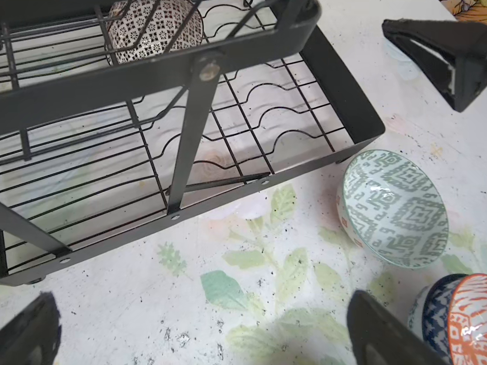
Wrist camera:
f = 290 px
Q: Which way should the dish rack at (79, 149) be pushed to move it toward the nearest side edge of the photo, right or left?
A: Left.
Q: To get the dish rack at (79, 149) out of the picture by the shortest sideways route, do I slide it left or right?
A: Left.
